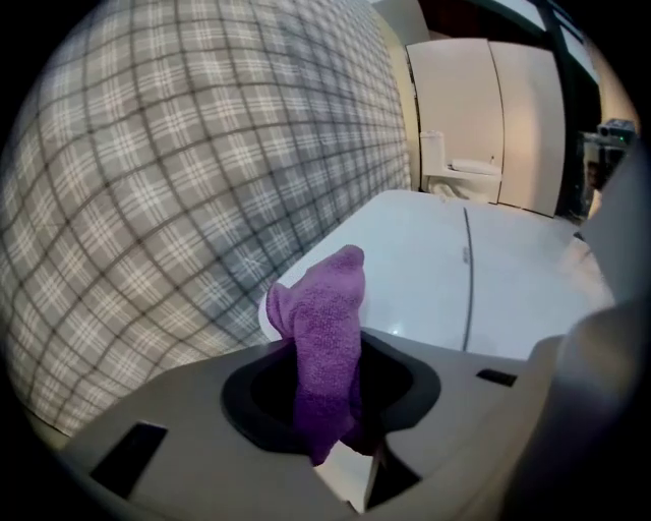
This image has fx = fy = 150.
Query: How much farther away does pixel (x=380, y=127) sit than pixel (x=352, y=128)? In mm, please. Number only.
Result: 147
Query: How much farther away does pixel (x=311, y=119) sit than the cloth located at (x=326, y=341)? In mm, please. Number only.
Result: 183
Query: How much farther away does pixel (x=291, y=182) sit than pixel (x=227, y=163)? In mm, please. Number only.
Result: 95
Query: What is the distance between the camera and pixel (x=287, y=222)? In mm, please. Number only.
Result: 287
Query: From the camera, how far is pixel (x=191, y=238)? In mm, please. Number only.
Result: 166
